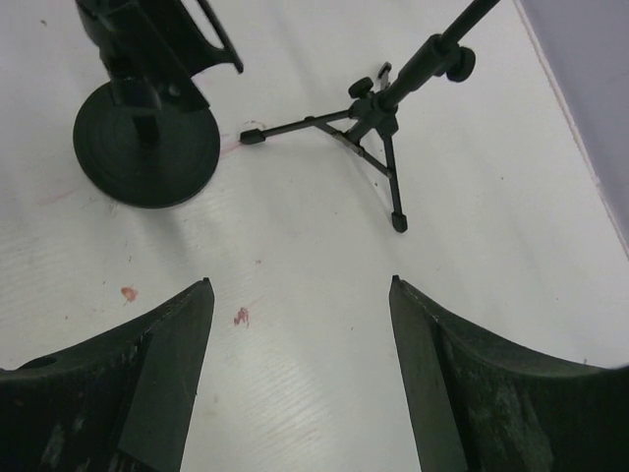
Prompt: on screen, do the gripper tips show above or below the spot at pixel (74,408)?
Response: above

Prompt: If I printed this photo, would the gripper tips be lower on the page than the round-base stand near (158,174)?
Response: yes

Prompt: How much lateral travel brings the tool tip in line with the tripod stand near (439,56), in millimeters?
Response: right: 83

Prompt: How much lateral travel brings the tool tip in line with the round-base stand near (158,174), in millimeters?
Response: left: 124

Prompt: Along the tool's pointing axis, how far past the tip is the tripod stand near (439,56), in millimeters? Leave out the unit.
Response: 156

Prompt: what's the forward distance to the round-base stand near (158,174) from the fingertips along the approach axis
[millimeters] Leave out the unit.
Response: 165

